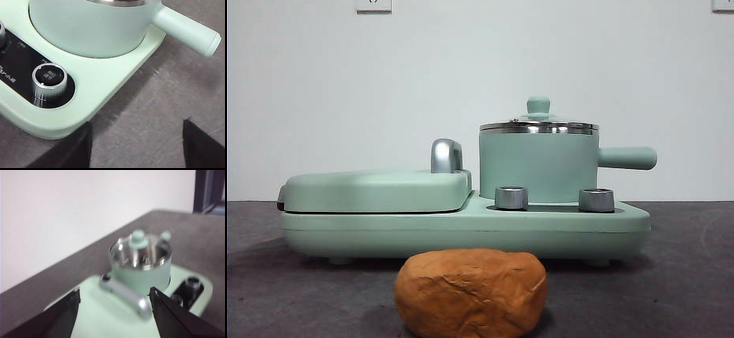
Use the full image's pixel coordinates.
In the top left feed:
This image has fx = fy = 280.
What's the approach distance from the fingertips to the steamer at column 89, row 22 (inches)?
7.0 in.
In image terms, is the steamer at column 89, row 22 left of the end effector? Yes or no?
Yes.
